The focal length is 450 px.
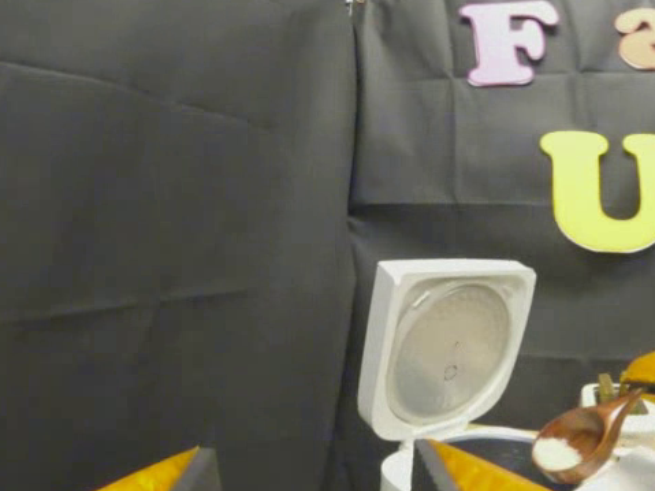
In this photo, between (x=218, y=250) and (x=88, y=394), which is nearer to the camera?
(x=88, y=394)

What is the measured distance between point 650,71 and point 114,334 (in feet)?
4.719

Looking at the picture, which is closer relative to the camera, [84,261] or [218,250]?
[84,261]

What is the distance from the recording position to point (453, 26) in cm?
115.6

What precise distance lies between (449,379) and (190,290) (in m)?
0.504

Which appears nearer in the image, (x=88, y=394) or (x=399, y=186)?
(x=88, y=394)

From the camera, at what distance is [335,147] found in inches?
47.24

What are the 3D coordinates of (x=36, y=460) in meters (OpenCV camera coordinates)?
(-0.464, 0.385, 0.501)

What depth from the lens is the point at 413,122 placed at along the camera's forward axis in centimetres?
117.7

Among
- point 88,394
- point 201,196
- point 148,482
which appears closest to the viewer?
point 148,482

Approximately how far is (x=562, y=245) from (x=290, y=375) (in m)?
0.754

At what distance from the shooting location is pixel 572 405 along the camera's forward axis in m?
0.882

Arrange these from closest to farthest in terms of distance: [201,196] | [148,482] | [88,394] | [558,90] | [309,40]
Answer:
[148,482], [88,394], [201,196], [558,90], [309,40]

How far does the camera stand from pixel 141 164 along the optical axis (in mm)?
704

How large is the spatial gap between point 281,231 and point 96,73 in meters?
0.571

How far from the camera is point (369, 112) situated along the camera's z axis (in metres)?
1.252

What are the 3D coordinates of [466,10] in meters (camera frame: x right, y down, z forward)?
(0.442, -0.843, 1.142)

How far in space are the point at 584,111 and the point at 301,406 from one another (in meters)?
1.140

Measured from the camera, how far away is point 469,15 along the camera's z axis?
1135 mm

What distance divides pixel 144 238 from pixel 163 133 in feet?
0.733

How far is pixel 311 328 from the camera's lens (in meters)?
1.083

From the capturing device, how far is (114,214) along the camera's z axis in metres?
0.662

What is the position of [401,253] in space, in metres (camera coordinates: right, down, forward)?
(0.194, 0.024, 1.132)
